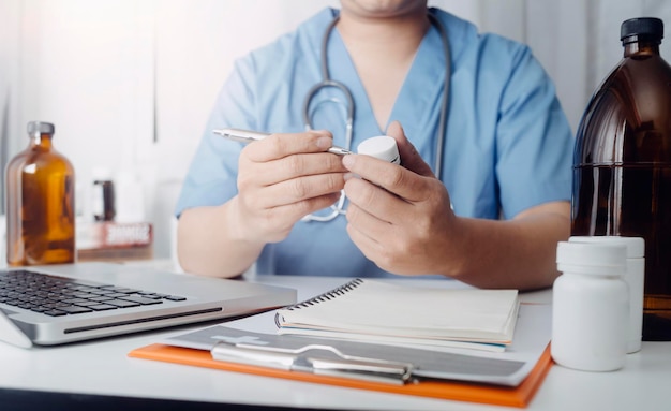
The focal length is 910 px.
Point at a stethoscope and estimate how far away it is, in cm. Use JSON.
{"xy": [348, 105], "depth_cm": 107.9}
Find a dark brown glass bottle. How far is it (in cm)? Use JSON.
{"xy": [40, 203], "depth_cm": 102.1}
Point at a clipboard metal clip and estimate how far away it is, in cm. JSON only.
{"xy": [314, 361], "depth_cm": 55.1}
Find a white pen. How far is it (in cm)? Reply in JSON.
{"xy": [261, 135], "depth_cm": 78.3}
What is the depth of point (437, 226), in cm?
74.9
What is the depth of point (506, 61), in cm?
110.6
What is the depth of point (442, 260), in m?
0.789
